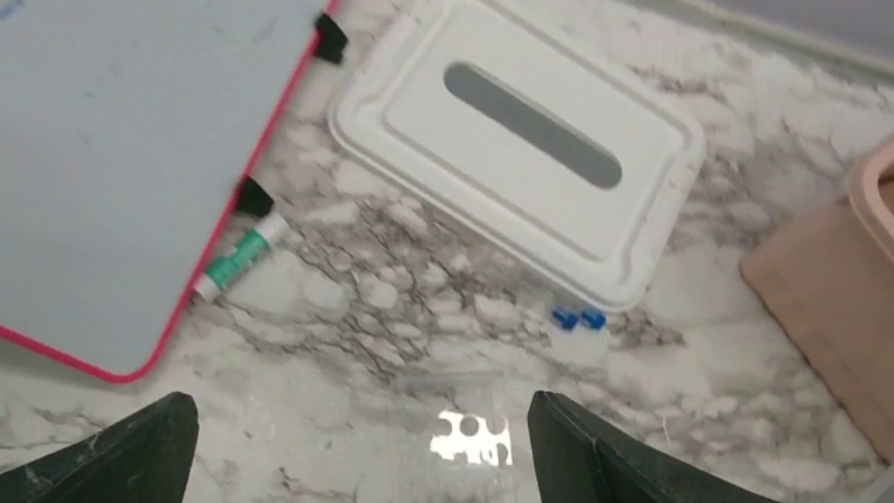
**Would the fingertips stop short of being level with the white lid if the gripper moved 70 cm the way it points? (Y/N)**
N

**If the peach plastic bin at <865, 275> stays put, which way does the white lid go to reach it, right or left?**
Right

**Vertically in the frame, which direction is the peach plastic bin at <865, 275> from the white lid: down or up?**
Down

